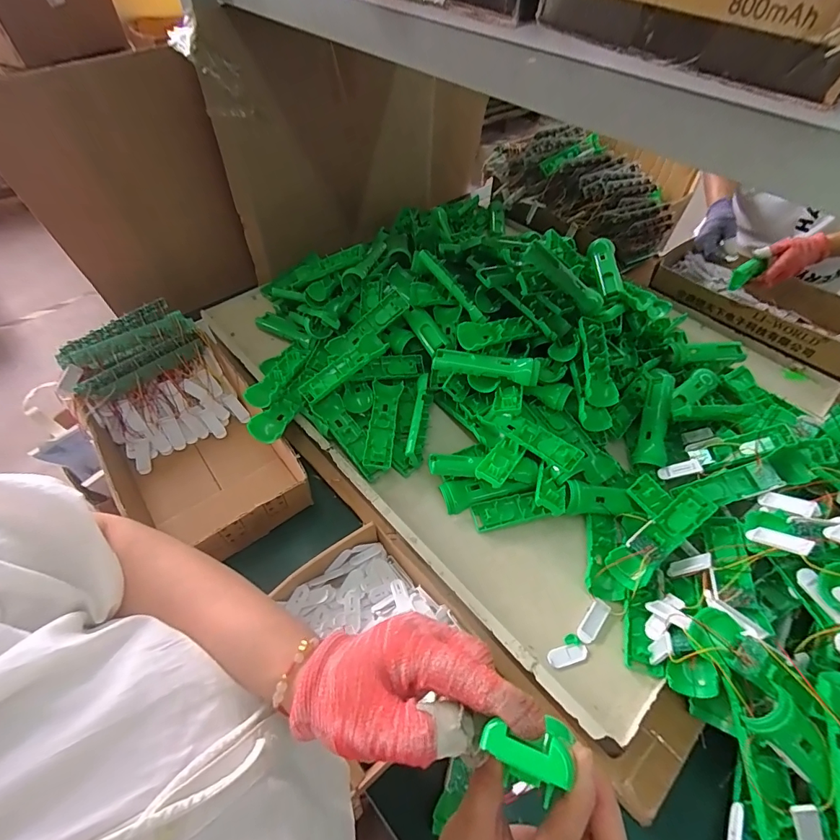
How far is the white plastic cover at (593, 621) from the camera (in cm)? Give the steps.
Edges: (605, 602), (581, 642)
Physical size ≈ 5.9 cm
Size in pixels = √((605 − 581)² + (642 − 602)²) = 47 px
Focal length ≈ 420 px
Distance = focal length × physical size / size in pixels = 420 × 5.9 / 47 = 52.7 cm
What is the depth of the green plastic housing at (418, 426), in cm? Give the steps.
Edges: (426, 374), (411, 468)
Physical size ≈ 15.6 cm
Size in pixels = √((426 − 411)² + (468 − 374)²) = 95 px
Distance = focal length × physical size / size in pixels = 420 × 15.6 / 95 = 69.0 cm
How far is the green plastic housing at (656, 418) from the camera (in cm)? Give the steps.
Edges: (659, 368), (650, 466)
Physical size ≈ 16.0 cm
Size in pixels = √((659 − 650)² + (466 − 368)²) = 98 px
Distance = focal length × physical size / size in pixels = 420 × 16.0 / 98 = 68.6 cm
